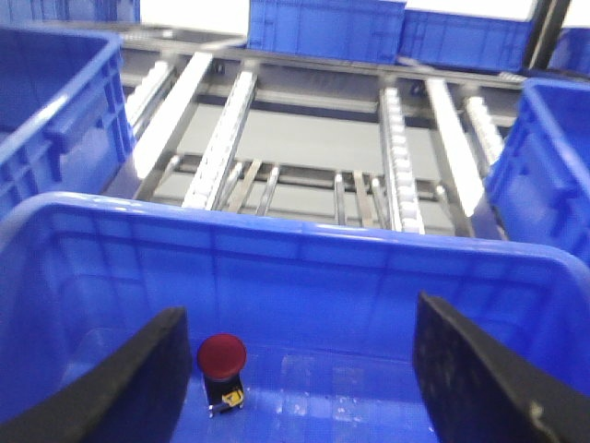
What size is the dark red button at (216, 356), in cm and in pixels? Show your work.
Real size ≈ 3.7 cm
Edge pixels: (197, 356), (245, 356)
Size in the image = 245 − 197 = 48 px
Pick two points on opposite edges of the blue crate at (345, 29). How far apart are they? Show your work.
Real size ≈ 41.2 cm
Edge pixels: (250, 20), (399, 33)
Size in the image = √((399 − 250)² + (33 − 20)²) = 150 px
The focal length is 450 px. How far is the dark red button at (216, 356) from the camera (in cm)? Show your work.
Distance from the camera = focal length × real size / size in the image = 450 × 3.7 / 48 = 34.7 cm
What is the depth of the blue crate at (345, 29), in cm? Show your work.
Distance from the camera = focal length × real size / size in the image = 450 × 41.2 / 150 = 123.6 cm
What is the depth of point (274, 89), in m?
0.98
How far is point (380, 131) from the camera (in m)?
0.87
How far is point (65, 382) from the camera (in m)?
0.41
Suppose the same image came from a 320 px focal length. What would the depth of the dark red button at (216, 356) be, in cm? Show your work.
Distance from the camera = focal length × real size / size in the image = 320 × 3.7 / 48 = 24.7 cm
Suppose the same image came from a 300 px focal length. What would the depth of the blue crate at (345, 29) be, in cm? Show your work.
Distance from the camera = focal length × real size / size in the image = 300 × 41.2 / 150 = 82.4 cm
